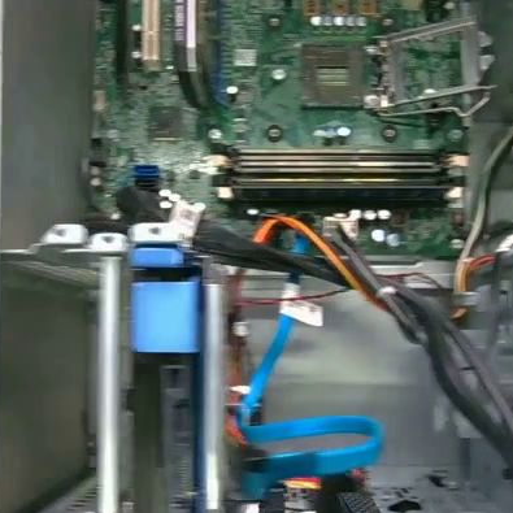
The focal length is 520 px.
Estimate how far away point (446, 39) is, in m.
0.336
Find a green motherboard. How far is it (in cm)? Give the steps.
Location: (235, 107)
Edge pixels: (95, 116), (465, 130)
Apparent span = sqrt((465 - 95)^2 + (130 - 116)^2) = 370 px
Real span ≈ 24.2 cm
Depth = focal length * real span / apparent span = 520 * 24.2 / 370 = 34.0 cm
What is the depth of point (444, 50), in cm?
33.6
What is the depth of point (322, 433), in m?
0.226
